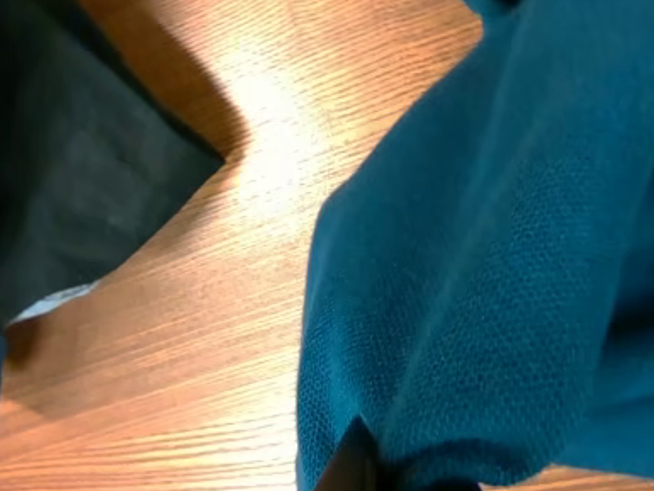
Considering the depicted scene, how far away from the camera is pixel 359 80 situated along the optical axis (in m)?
0.249

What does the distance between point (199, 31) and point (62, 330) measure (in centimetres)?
19.3

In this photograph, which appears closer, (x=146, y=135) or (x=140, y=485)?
(x=146, y=135)

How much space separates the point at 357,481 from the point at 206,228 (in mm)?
237

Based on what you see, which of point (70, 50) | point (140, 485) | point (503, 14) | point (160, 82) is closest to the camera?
point (503, 14)

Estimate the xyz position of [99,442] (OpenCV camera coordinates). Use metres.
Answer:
(-0.139, 0.122, 0.361)

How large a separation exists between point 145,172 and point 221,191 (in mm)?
42

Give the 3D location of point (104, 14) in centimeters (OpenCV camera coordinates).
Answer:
(-10.5, -11.0, 27.9)

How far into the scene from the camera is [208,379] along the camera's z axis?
32.2 cm

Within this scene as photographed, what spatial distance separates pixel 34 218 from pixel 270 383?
5.49 inches

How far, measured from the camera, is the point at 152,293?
12.46 inches

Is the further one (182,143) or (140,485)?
(140,485)

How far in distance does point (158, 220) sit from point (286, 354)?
0.096 m

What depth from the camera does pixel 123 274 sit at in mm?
319

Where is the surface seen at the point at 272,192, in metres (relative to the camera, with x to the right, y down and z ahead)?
(-0.026, -0.026, 0.277)

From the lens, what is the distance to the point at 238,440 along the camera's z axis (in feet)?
1.077

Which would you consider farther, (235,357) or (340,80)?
(235,357)

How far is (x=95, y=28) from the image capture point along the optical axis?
27.2cm

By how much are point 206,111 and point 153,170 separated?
43mm

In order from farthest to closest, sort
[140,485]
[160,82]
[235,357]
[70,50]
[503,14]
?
[140,485], [235,357], [160,82], [70,50], [503,14]

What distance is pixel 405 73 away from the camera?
0.792 feet

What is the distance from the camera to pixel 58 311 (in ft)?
1.116

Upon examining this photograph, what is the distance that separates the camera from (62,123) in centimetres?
24.9
